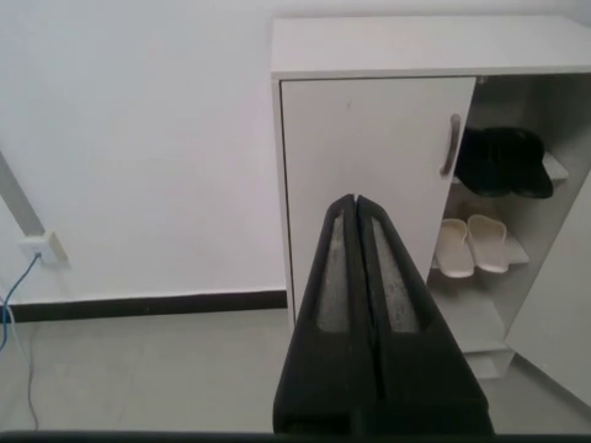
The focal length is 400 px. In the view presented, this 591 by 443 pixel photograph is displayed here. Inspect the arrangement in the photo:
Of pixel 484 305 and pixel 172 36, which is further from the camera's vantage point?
pixel 484 305

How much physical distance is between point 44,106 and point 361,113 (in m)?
0.587

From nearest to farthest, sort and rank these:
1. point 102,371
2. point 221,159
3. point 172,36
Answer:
point 172,36 → point 221,159 → point 102,371

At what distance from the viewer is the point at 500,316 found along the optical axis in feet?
2.904

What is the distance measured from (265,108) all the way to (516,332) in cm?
66.5

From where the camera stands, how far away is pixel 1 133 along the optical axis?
0.773 meters

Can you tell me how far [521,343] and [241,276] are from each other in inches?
25.64

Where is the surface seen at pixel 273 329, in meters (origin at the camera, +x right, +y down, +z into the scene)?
(-0.054, 0.277, 1.051)

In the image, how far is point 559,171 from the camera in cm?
64.2

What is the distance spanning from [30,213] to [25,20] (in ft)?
1.297

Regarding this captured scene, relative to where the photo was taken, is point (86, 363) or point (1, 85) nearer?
point (1, 85)

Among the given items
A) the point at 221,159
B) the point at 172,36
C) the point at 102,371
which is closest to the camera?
the point at 172,36

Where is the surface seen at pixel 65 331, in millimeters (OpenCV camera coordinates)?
(-588, 283, 1076)

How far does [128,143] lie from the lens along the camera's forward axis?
79.3 cm

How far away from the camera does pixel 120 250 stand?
96.4cm

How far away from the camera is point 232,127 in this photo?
0.777m

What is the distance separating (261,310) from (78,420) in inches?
18.48

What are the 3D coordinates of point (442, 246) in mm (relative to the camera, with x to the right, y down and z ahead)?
(284, 48, 766)

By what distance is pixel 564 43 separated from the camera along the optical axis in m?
0.513

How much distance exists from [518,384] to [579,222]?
50.7cm

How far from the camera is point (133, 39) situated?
677mm

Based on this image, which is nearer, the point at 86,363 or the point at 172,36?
the point at 172,36

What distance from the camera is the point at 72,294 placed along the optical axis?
41.46 inches
